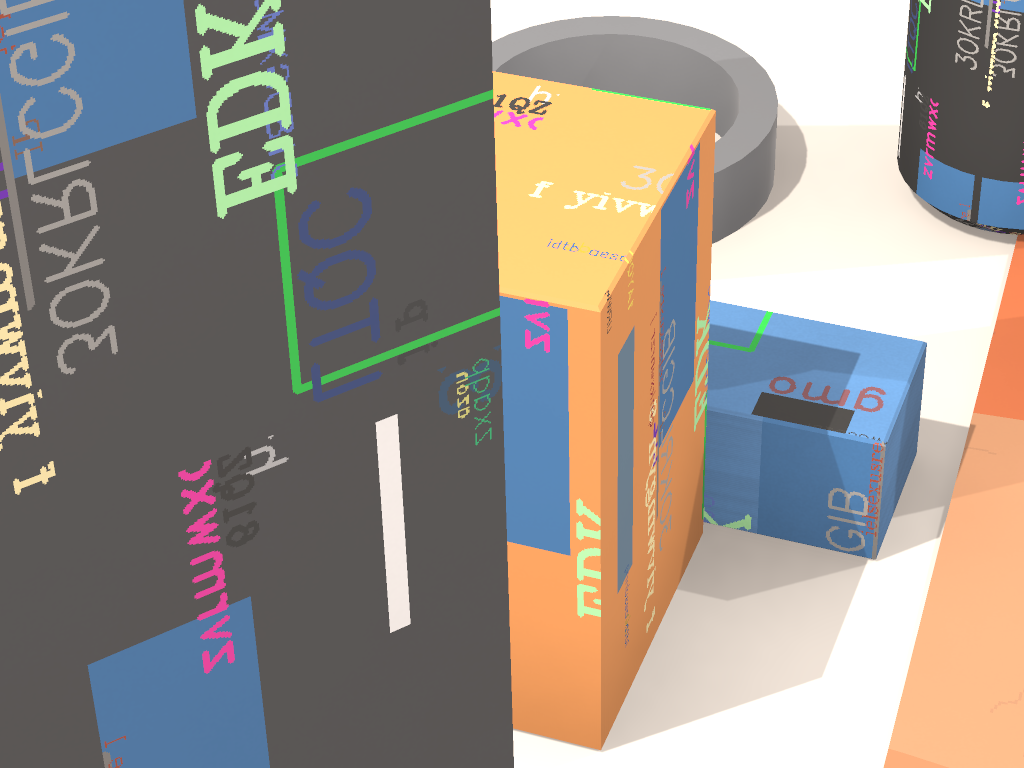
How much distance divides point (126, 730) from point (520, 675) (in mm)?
198

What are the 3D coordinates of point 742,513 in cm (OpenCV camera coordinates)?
(5.7, 3.2, 63.8)

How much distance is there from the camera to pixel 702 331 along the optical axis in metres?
0.60

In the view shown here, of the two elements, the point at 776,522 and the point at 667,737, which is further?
the point at 776,522

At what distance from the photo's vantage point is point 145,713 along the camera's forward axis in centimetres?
39.0

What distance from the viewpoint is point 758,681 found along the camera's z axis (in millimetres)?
601

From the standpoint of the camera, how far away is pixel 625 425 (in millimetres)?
546

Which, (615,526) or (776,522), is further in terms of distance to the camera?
(776,522)

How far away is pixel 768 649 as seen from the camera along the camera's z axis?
609mm

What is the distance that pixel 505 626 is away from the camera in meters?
0.43

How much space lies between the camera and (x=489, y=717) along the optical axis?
17.16 inches

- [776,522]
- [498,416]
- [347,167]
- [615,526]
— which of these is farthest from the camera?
[776,522]

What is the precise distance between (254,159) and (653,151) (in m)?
0.22

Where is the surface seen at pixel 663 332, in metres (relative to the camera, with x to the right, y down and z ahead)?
(0.033, -0.011, 0.561)

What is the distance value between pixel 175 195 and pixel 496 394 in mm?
73

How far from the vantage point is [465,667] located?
0.43m

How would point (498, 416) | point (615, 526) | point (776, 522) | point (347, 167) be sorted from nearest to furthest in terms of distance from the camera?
point (347, 167), point (498, 416), point (615, 526), point (776, 522)

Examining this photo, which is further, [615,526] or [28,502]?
[615,526]

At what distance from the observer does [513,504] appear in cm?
54.8

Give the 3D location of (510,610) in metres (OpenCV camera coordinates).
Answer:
(0.000, 0.049, 0.567)

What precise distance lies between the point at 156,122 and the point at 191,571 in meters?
0.08

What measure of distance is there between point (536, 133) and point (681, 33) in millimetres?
239

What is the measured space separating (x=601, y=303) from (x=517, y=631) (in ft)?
0.31
